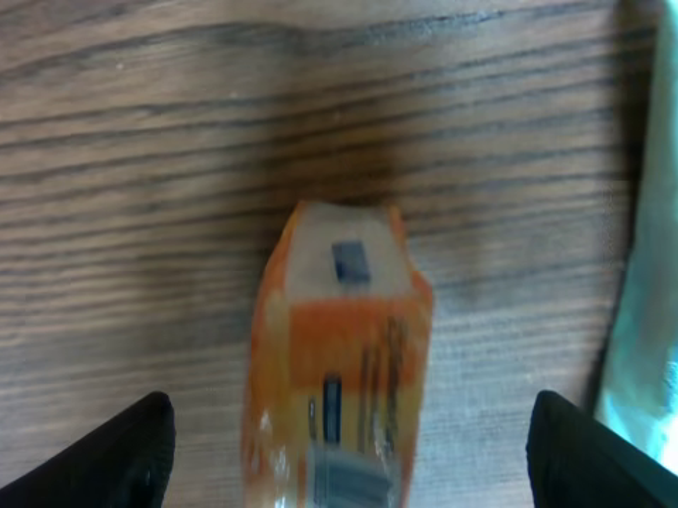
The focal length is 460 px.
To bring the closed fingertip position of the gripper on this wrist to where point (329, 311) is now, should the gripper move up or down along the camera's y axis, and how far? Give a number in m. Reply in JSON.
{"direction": "up", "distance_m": 0.026}

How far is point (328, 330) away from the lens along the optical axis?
0.207 feet

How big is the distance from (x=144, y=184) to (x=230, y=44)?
3.9 centimetres

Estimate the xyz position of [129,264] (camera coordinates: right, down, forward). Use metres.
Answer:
(-0.054, 0.003, 0.118)

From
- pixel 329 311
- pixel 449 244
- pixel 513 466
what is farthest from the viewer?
pixel 449 244

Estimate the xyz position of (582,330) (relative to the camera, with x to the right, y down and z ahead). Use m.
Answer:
(0.064, 0.020, 0.118)

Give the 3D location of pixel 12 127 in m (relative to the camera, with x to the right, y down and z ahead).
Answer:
(-0.077, -0.030, 0.107)

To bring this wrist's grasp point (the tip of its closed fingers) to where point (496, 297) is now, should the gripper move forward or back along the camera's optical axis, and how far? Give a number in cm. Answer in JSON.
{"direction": "forward", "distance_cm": 2.1}

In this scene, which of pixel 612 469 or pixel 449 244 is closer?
pixel 612 469

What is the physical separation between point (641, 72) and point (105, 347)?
148mm

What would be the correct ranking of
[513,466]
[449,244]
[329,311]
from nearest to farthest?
[329,311], [513,466], [449,244]

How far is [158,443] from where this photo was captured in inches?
3.46

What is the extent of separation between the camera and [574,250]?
0.111m

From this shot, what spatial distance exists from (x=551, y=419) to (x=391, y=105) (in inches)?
2.77

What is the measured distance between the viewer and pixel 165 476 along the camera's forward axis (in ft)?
0.301

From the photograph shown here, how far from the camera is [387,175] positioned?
0.107 m

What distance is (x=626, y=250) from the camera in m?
0.110

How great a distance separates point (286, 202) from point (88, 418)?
9.1 centimetres

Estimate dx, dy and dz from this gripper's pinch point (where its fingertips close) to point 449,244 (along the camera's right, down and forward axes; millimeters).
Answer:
(27, -36, 17)

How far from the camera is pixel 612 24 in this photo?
3.68 inches

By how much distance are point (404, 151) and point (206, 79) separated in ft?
0.153

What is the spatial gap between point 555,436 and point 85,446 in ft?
0.243

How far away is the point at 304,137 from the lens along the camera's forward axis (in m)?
0.105

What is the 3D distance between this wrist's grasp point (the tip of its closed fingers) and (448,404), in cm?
4.6

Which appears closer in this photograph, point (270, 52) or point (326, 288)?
point (326, 288)

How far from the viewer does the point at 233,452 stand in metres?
0.138

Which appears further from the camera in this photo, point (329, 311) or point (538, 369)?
point (538, 369)
